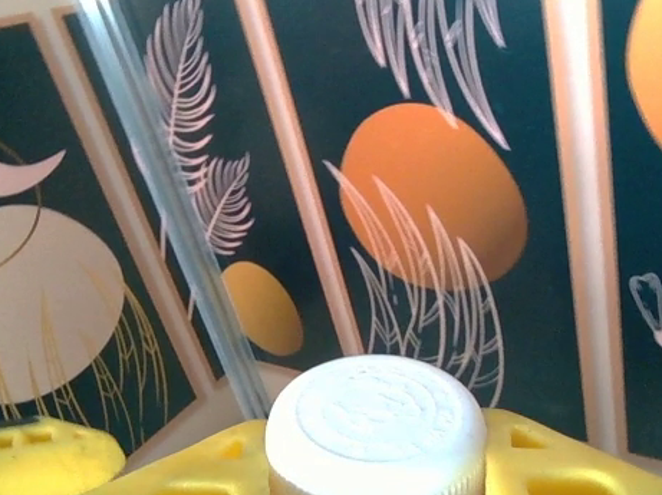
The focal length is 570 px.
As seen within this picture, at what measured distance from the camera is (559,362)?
624 mm

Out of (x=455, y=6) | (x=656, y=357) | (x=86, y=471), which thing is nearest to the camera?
(x=86, y=471)

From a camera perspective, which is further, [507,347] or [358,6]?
[507,347]

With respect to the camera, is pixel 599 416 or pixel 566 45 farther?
pixel 599 416

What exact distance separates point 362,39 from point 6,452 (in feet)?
1.600

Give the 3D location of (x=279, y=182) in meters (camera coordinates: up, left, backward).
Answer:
(0.086, 0.068, -0.754)

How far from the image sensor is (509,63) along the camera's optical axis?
499mm

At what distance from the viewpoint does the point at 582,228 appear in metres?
0.532

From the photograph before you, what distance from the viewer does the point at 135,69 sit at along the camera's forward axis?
0.807 metres

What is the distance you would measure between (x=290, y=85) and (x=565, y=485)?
25.11 inches

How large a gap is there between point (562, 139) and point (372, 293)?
332mm

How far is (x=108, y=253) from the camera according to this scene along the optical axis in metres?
0.829

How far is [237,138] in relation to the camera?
2.495 feet

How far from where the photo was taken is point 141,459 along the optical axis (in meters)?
0.889

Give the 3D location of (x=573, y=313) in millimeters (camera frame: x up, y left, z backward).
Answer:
(-69, -255, -582)

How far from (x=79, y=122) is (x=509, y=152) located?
0.573 m

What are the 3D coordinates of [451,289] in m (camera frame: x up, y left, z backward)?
(-0.049, -0.143, -0.666)

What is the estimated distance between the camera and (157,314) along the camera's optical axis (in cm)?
89.7

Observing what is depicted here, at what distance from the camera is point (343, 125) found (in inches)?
25.40

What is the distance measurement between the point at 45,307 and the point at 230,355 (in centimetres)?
32.6

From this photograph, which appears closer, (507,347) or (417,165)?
(417,165)

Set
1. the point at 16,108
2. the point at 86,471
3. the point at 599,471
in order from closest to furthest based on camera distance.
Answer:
the point at 599,471 < the point at 86,471 < the point at 16,108

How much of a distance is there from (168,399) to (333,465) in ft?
2.991
